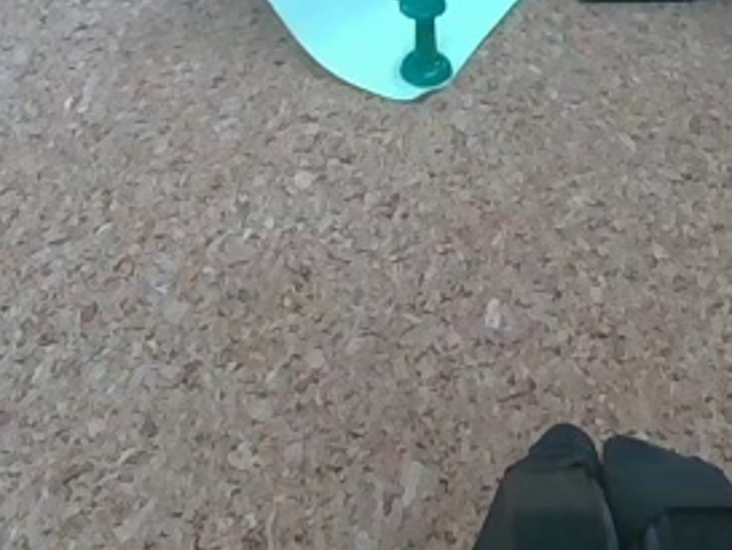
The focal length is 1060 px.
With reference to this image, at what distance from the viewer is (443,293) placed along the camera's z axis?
0.13m

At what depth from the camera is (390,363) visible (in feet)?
0.40

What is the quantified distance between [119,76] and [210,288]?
0.05 metres

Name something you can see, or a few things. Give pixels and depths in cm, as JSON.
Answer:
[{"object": "green pushpin", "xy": [424, 38], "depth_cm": 15.9}]

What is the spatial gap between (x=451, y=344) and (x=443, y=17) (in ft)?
0.23

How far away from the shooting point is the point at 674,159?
144 mm

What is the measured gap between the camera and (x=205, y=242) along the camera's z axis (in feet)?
0.46

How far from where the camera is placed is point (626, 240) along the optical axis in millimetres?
133

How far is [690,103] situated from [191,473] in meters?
0.09

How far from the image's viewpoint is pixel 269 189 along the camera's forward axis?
147 mm

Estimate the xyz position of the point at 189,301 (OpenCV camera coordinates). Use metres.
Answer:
(-0.021, 0.004, 0.132)

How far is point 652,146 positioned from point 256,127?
0.184 feet

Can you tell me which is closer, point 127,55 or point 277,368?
point 277,368

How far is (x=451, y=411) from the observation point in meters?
0.12

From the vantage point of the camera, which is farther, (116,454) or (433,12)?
(433,12)

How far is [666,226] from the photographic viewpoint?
5.27 inches

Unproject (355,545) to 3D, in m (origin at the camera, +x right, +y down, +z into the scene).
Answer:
(-0.001, 0.027, 0.105)

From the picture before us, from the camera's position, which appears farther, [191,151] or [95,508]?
[191,151]
